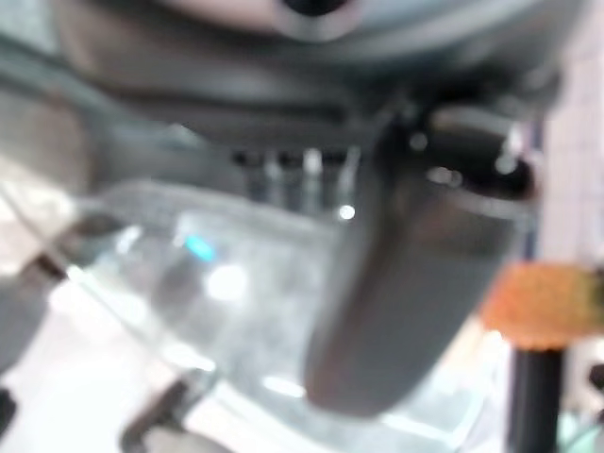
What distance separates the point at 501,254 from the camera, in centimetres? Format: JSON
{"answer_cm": 4.3}

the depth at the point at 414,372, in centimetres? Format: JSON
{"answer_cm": 6.1}

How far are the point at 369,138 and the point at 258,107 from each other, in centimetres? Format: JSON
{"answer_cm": 2.4}

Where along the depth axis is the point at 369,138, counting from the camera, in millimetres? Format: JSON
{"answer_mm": 61}

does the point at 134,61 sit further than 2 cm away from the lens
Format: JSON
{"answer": true}

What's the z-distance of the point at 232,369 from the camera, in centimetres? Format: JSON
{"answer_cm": 53.4}

